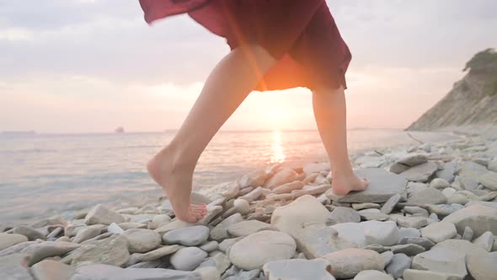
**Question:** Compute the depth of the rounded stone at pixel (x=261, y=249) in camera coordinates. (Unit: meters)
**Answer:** 1.002 meters

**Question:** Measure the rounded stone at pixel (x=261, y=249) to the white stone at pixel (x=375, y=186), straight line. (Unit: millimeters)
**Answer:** 573 millimeters

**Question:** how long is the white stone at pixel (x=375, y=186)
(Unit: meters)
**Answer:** 0.235 meters

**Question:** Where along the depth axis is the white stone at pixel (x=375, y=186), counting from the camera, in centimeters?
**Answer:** 144.4 centimeters

